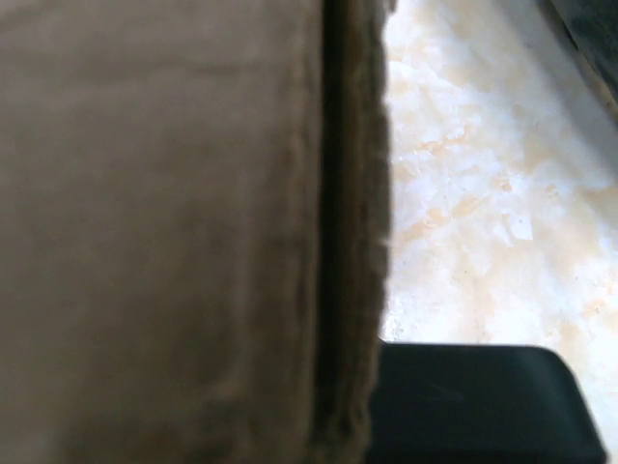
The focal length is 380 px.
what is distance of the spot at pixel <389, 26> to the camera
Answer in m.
0.236m.
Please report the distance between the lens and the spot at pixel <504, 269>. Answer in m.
0.207m.
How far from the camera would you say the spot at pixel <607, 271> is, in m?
0.210m.
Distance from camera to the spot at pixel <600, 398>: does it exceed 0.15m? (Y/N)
Y.
